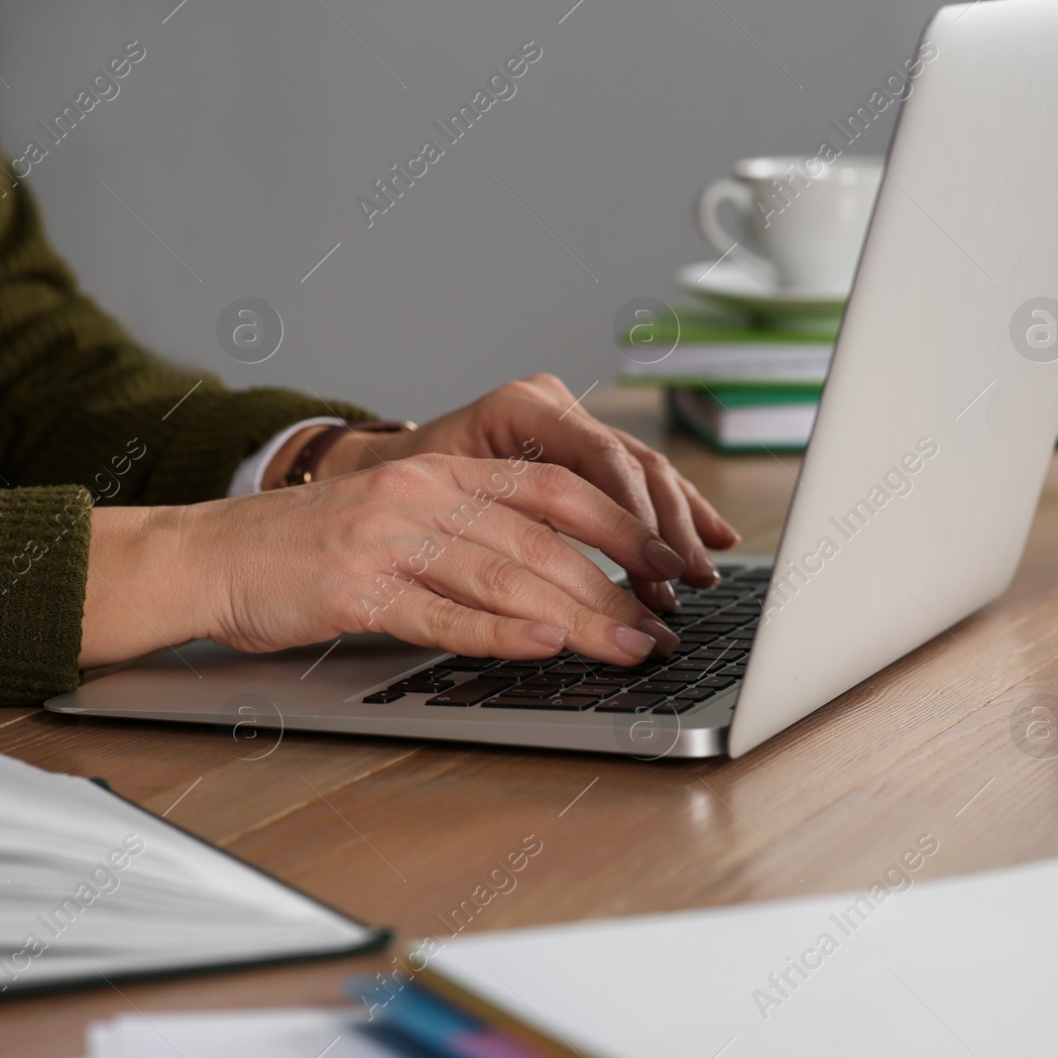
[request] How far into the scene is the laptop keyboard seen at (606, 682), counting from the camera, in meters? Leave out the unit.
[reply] 0.676
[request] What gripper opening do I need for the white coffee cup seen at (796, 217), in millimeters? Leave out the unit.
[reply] 78
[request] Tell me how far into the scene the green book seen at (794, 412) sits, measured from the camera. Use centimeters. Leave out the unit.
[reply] 100.7
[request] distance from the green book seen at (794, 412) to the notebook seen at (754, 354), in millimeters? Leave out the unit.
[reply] 36
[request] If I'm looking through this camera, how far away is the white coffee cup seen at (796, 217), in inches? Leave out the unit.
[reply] 40.5
